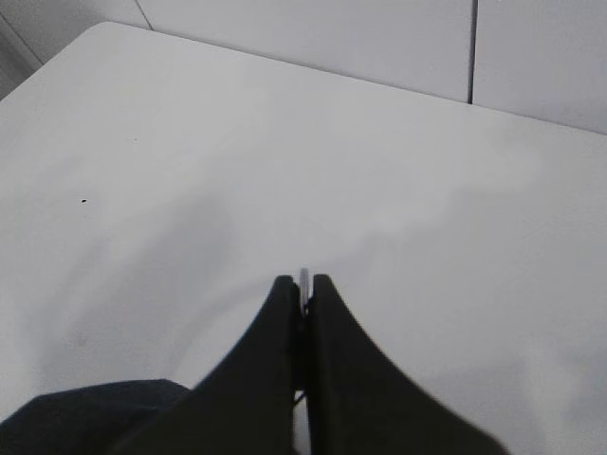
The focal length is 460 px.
Input: Determine the distance from the spot at pixel column 319, row 327 to the spot at pixel column 501, row 365. Give it in centimeters. Return JSON.
Output: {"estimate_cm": 21.5}
Input: Give me the direct distance from the spot at pixel column 70, row 166 to the spot at pixel column 12, row 305. Give it in centimeters. Return JSON.
Output: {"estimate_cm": 15.1}
Input: At what distance from the camera does the spot at pixel column 538, row 426 appear? Give it in centimeters. Return JSON.
Output: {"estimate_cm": 24.2}
Input: So how far is the spot at pixel column 186, row 75 from the spot at pixel column 538, row 426? Give it in centimeters. Return JSON.
Output: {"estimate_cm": 45.0}
Input: How far is the spot at pixel column 319, row 327 from me, looking through this camera? Give it in centimeters. Return JSON.
Output: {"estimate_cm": 9.1}
Input: whether the spot at pixel column 185, row 141 is farther from the viewer than the spot at pixel column 12, row 305
Return JSON.
Output: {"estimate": true}
Input: Please tell me the depth of the spot at pixel column 501, row 365 as seen from the camera. Give it in centimeters. Return JSON.
Output: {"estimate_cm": 26.5}
